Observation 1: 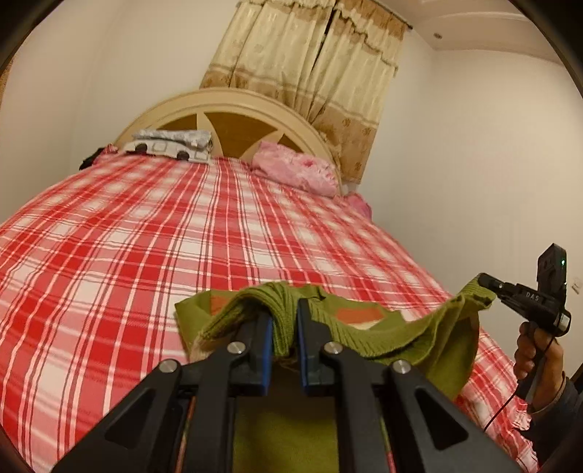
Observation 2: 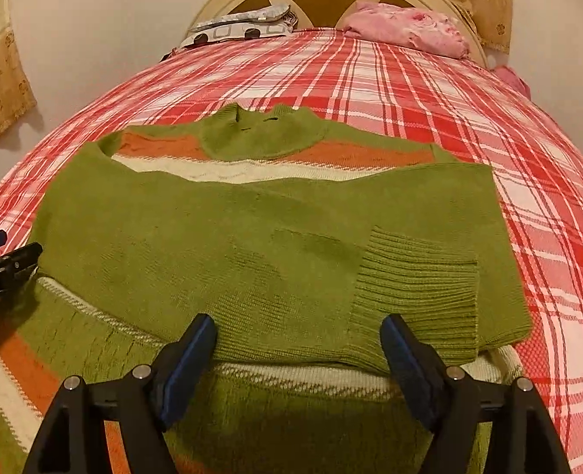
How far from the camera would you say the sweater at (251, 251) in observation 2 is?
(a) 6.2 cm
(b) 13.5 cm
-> b
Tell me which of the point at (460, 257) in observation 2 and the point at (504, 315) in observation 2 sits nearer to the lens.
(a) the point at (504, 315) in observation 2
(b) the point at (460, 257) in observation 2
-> a
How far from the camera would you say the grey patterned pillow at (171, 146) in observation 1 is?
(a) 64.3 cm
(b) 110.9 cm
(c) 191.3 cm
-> b
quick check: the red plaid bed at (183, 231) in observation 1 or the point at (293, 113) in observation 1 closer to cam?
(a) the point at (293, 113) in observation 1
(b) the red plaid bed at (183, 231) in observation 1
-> b
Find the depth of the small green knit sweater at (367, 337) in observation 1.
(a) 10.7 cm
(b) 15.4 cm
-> a
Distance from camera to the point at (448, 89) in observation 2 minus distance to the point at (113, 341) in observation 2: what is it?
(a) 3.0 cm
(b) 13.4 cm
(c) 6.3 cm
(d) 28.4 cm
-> d
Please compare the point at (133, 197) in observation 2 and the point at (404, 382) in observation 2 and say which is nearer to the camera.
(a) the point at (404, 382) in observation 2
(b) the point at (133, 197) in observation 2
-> a
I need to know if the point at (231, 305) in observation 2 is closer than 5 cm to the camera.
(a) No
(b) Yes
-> a
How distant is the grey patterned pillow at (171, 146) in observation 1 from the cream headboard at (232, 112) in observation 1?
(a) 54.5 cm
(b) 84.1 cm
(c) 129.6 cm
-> a
